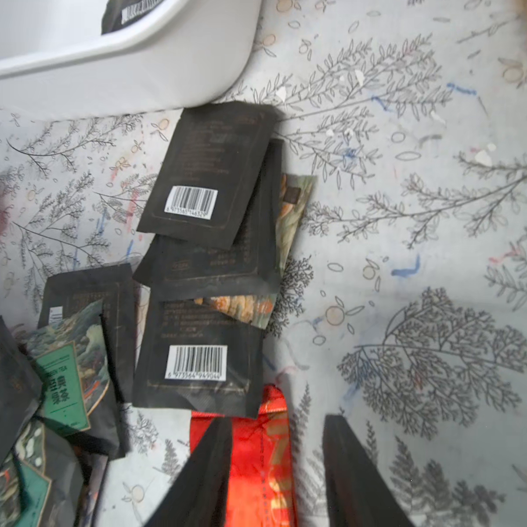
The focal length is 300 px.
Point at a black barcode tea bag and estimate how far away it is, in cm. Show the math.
Position in the image: (200, 194)
Opposite edges: (184, 239), (235, 101)
Span in the image = √((235 − 184)² + (239 − 101)²) = 147 px
Actual span ≈ 8.4 cm
Depth = focal length × actual span ÷ span in the image = 300 × 8.4 ÷ 147 = 17.1 cm
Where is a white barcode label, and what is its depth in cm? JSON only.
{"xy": [194, 363], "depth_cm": 15.6}
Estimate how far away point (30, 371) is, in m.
0.19
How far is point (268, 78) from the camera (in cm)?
18.7
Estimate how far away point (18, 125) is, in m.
0.28
